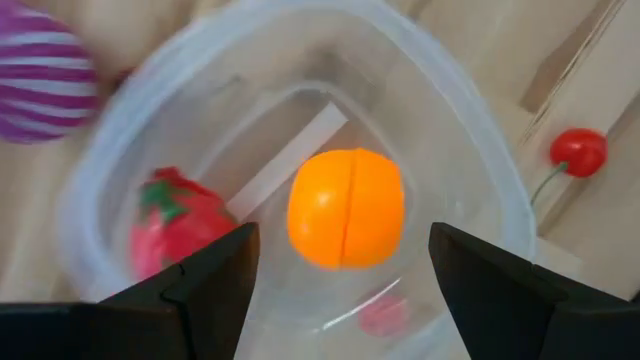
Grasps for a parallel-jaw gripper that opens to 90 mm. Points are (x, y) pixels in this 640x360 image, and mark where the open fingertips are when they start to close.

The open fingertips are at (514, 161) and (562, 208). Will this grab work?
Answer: No

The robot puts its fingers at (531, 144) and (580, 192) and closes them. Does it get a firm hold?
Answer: No

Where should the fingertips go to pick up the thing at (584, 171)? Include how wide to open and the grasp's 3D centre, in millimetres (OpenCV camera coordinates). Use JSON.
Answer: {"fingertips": [[557, 119], [603, 171]], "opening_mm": 46, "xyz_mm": [142, -20, 176]}

